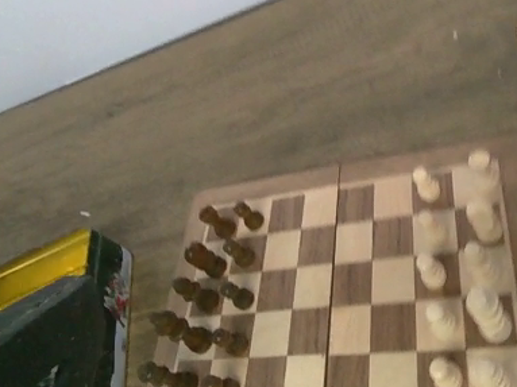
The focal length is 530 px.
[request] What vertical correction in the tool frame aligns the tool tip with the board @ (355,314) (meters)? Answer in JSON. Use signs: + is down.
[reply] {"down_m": 0.192}
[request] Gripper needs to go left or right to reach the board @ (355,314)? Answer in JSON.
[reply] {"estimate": "right"}
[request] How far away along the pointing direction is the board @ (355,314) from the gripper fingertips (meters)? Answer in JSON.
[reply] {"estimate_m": 0.187}
